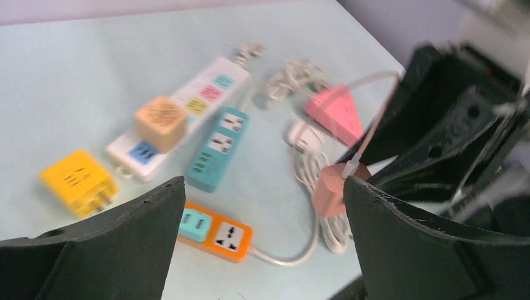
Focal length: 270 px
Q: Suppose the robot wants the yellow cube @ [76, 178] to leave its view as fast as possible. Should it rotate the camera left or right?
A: right
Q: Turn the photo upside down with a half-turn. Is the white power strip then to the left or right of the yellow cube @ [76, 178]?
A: left
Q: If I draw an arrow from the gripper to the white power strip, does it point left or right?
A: left
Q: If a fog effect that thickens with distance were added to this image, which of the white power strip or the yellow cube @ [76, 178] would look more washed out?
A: the white power strip
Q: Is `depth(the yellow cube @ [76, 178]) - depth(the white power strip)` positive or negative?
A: negative
